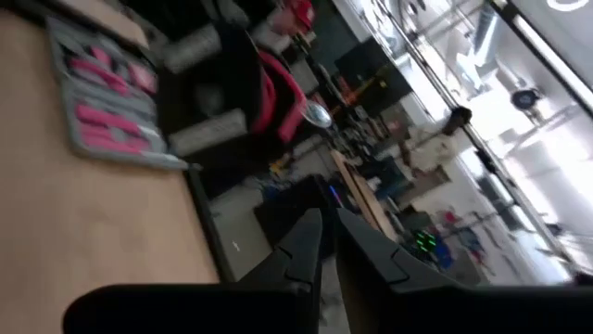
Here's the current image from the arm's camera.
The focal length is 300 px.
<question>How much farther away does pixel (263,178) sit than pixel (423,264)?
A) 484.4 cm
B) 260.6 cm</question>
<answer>B)</answer>
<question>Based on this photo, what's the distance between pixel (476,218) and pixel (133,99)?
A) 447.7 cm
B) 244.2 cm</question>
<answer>A)</answer>
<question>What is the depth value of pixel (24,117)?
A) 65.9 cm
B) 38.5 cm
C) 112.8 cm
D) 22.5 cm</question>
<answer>B)</answer>
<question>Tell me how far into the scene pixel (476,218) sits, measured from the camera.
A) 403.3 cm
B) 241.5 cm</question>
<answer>A)</answer>
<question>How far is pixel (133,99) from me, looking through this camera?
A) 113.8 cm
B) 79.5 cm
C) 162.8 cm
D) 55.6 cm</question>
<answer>D)</answer>
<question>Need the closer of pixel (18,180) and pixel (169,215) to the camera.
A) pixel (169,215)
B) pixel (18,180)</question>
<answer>B)</answer>
